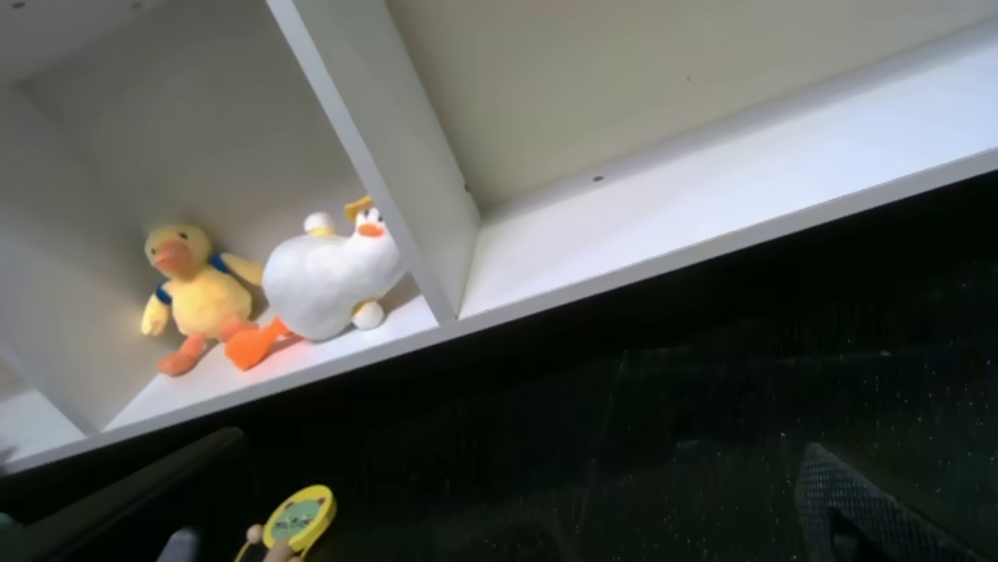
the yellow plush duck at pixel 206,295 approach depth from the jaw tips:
31.0 centimeters
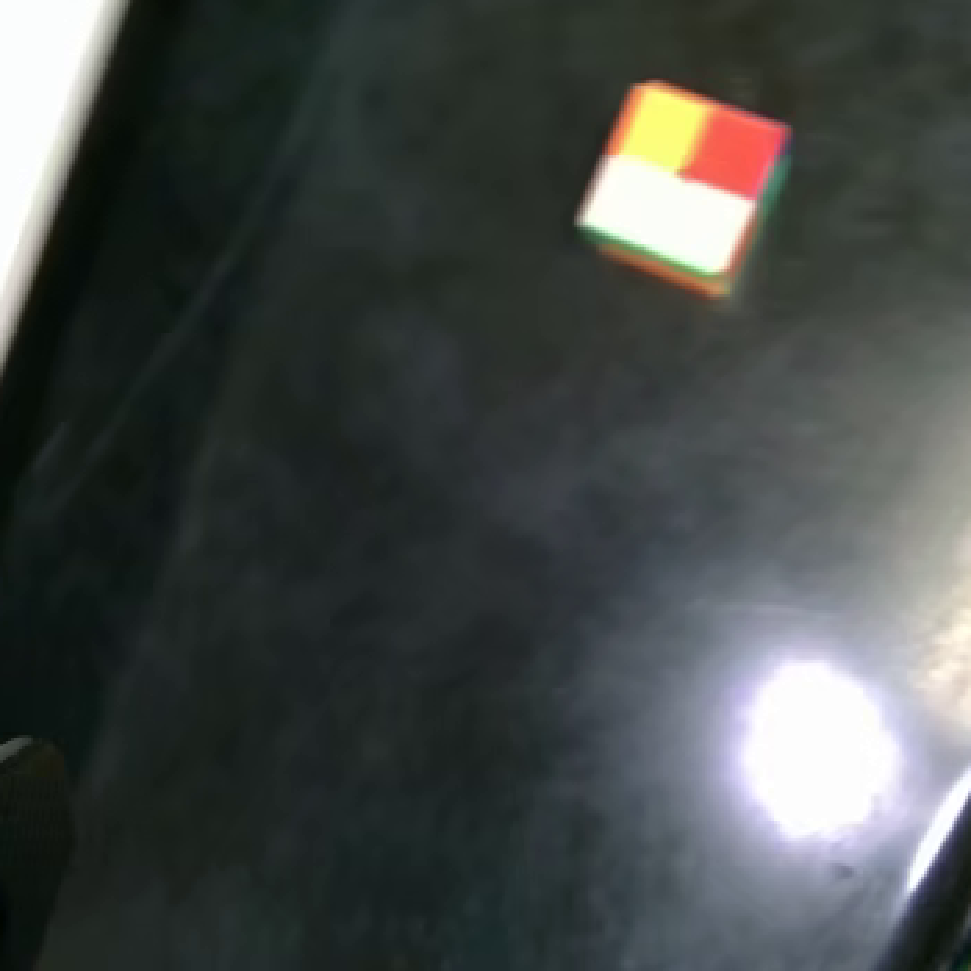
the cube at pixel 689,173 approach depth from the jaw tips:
23.3 centimeters
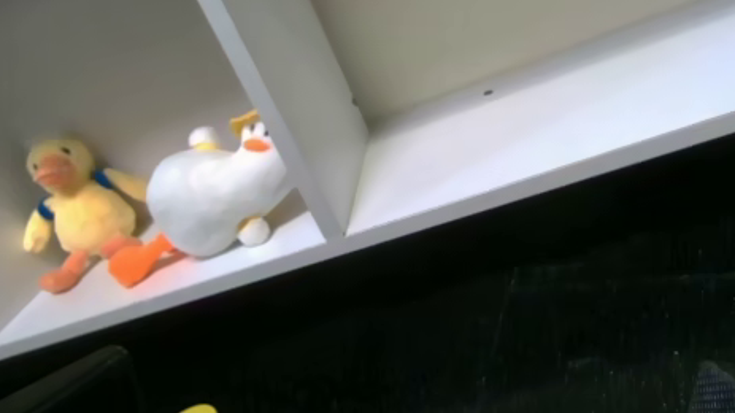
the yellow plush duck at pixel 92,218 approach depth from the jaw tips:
30.7 centimeters
